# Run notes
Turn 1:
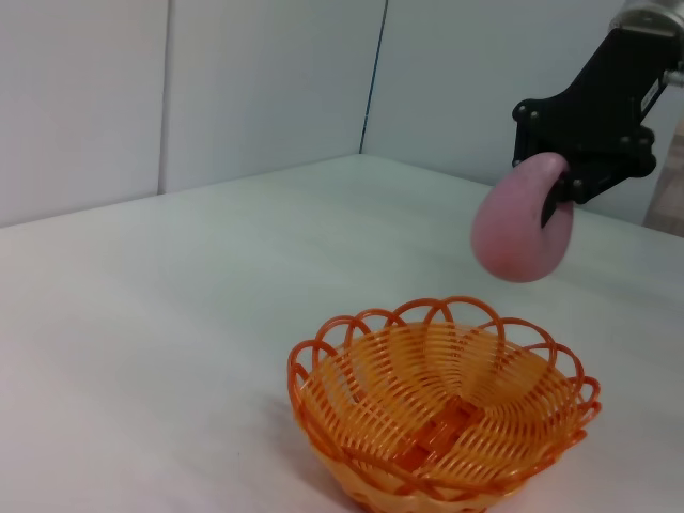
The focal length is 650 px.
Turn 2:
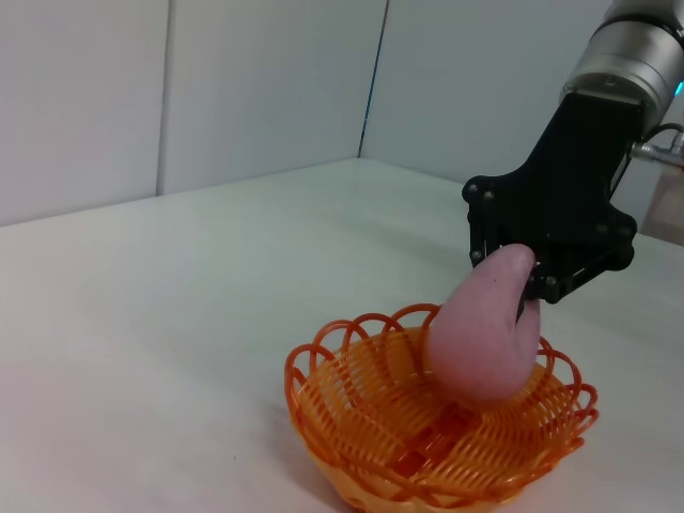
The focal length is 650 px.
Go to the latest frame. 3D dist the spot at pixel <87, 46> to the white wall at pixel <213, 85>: 13.5 cm
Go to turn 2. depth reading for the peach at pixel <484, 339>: 25.5 cm
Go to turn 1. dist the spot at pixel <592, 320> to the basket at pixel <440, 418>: 21.1 cm
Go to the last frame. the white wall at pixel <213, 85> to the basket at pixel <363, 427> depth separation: 27.0 cm
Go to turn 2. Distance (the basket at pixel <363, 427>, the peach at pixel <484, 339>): 7.1 cm
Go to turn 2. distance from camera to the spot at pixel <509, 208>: 29.2 cm
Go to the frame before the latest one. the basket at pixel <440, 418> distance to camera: 30.5 cm
